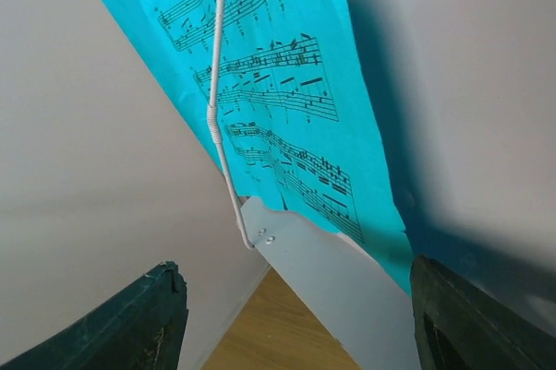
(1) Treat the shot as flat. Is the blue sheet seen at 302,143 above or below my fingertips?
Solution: above
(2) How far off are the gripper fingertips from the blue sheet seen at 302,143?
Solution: 5.9 cm
